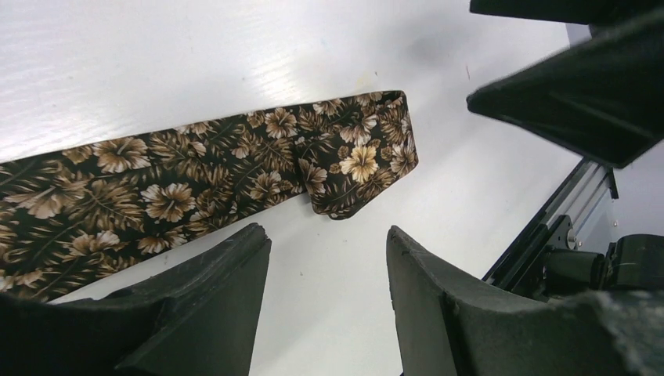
How far are the spot at pixel (257,150) and the spot at pixel (414,119) from each other? Answer in cm. No need to be exact. Write numbers in words.
Seventeen centimetres
the spot at pixel (456,59) further from lens than the spot at pixel (257,150)
Yes
I want to know how far the spot at pixel (300,322) is from the camera. Answer in cm. No need to be exact. Write numbers in words.
Twenty-four centimetres
